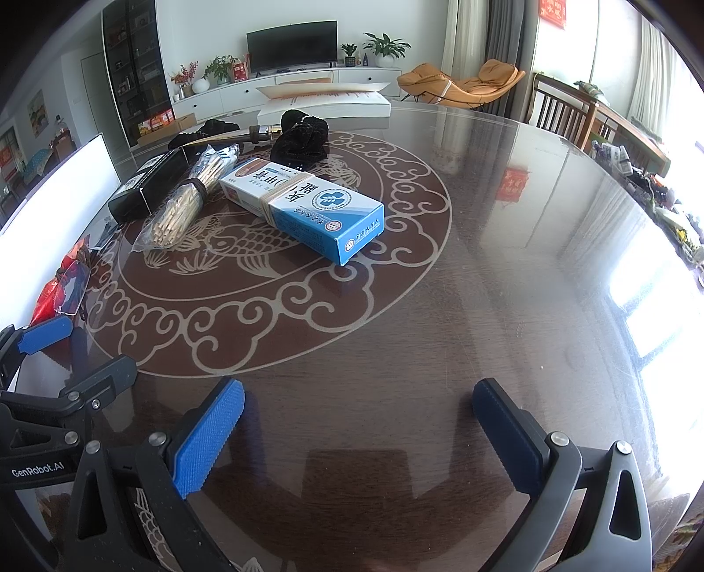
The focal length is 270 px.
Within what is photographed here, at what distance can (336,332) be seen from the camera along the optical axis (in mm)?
135

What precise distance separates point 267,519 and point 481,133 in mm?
499

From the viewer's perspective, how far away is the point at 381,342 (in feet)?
0.431

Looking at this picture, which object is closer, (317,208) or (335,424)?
(335,424)

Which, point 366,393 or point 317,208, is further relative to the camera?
point 317,208

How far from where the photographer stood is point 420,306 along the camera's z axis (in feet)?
0.471

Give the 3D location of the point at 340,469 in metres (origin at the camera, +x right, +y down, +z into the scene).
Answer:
(-0.006, 0.069, 0.097)

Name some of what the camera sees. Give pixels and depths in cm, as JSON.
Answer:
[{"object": "banded blue-white carton", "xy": [304, 206], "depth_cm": 15.7}]

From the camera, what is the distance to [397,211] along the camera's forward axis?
0.638 feet

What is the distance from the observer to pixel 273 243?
0.572 feet

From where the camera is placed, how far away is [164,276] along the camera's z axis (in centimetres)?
15.9

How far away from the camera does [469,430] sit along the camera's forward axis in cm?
10.5

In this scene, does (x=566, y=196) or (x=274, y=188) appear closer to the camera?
(x=274, y=188)

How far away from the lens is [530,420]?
73mm

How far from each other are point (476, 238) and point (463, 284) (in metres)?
0.049

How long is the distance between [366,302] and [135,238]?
0.228 meters

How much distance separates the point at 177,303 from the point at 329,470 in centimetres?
13.3

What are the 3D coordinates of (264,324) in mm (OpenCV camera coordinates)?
(-48, 12, 138)
